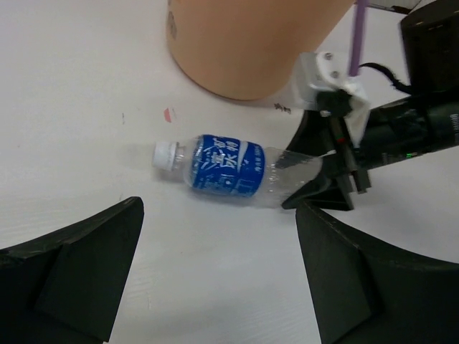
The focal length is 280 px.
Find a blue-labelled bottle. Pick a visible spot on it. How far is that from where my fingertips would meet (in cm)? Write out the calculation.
Where the fingertips would meet: at (217, 206), depth ~ 14.9 cm
Blue-labelled bottle: at (217, 165), depth ~ 28.0 cm
Forward = object depth - fingertip depth = 28.0 - 14.9 = 13.1 cm
Right of the fingertips ~ -0.6 cm
Down from the fingertips ~ -2.6 cm
Straight-line distance = sqrt(forward**2 + right**2 + down**2) = sqrt(13.1**2 + (-0.6)**2 + (-2.6)**2) = 13.4 cm
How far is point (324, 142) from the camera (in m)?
0.309
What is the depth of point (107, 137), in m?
0.320
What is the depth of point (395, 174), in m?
0.463
